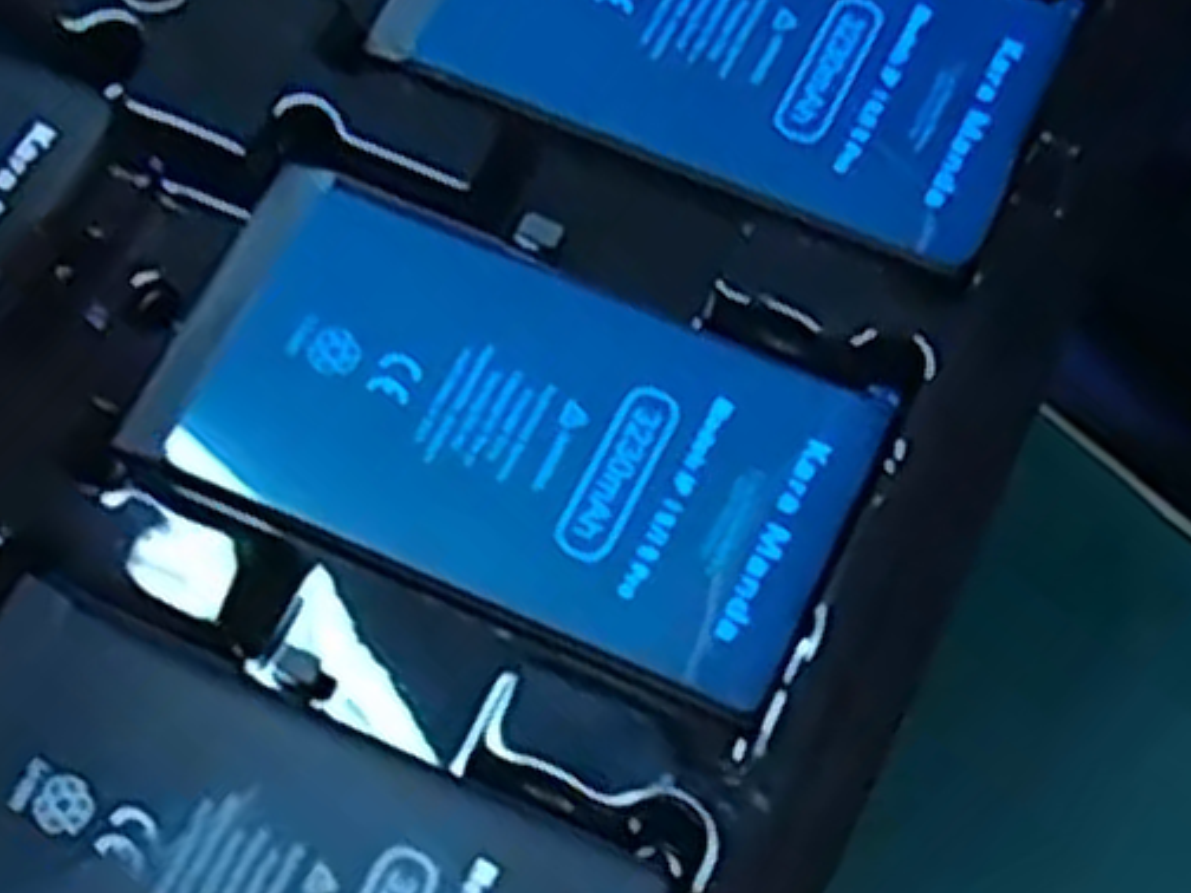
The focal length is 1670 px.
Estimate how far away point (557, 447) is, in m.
0.20
